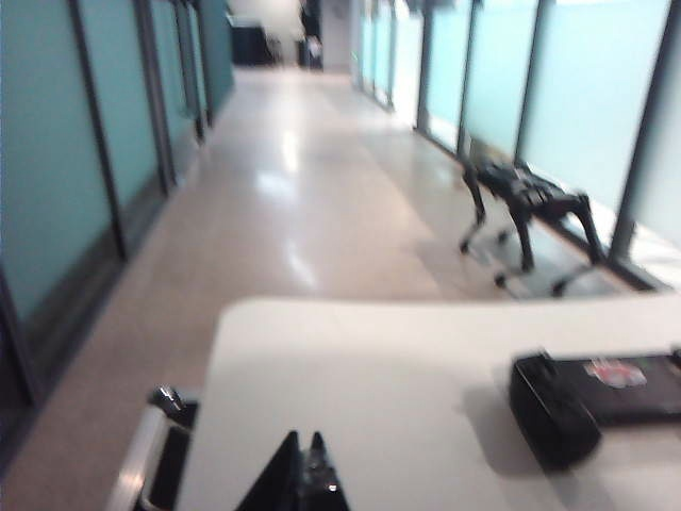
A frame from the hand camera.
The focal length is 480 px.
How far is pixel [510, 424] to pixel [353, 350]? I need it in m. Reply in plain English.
I'd say 0.17 meters.
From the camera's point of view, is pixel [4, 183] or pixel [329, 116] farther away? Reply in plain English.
Pixel [329, 116] is farther.
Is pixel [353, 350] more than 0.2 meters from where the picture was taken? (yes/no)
yes
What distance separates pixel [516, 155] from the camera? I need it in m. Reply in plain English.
About 3.19 meters.
